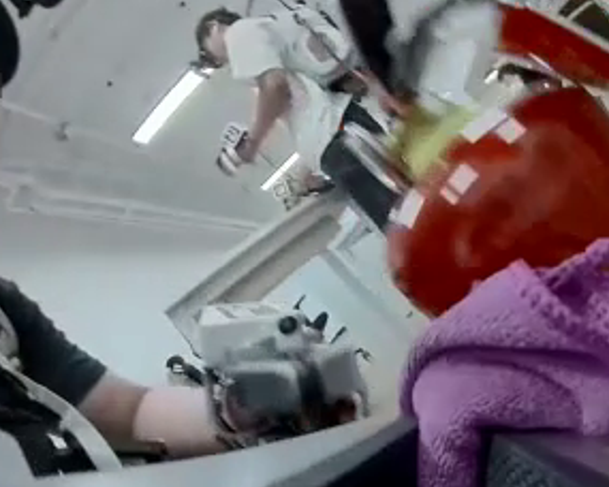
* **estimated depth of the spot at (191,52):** 371 centimetres.
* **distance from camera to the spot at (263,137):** 108 centimetres.
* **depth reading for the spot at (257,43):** 97 centimetres.
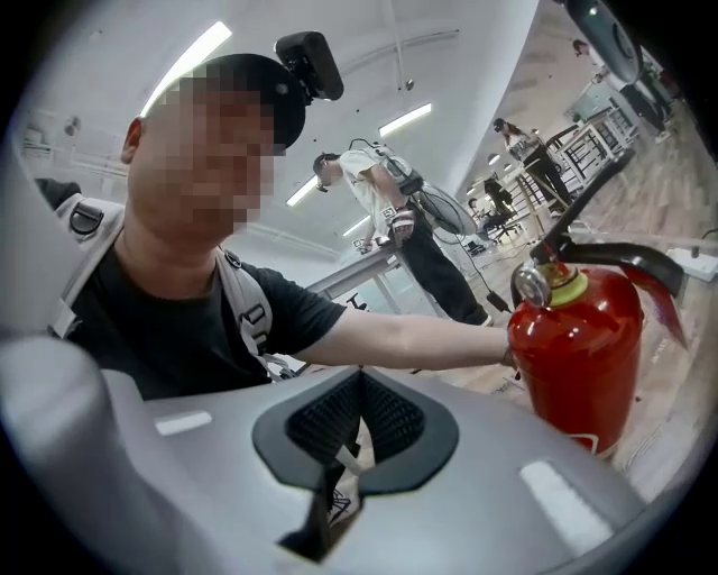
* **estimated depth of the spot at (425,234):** 87 centimetres.
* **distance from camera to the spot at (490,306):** 100 centimetres.
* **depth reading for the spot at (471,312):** 83 centimetres.
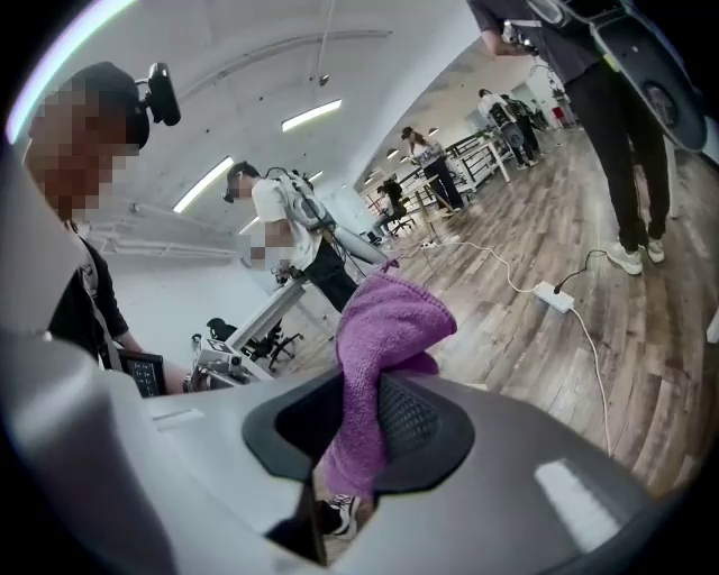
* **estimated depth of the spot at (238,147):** 247 centimetres.
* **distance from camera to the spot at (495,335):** 69 centimetres.
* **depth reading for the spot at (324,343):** 180 centimetres.
